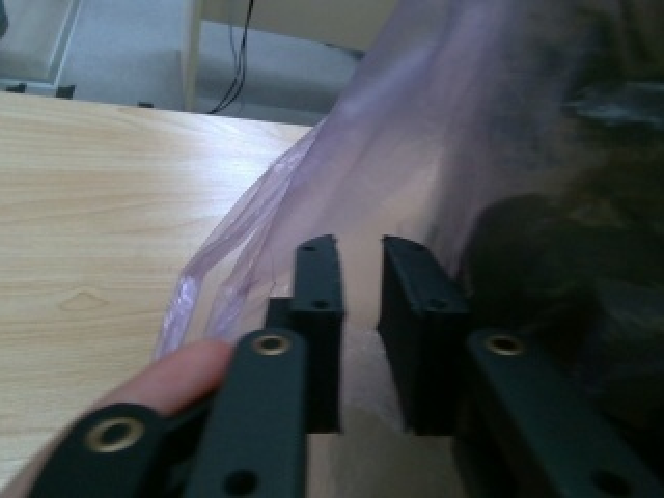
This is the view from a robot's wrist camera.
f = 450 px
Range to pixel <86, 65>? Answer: The camera sees pixel <86, 65> at a depth of 158.2 cm.
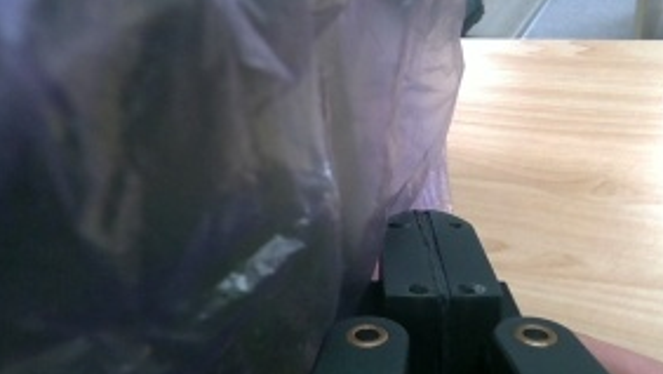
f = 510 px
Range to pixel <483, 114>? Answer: The camera sees pixel <483, 114> at a depth of 36.6 cm.
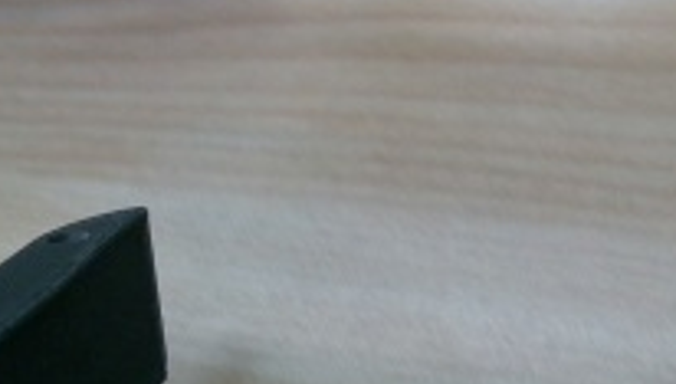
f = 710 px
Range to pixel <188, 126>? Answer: The camera sees pixel <188, 126> at a depth of 13.0 cm.
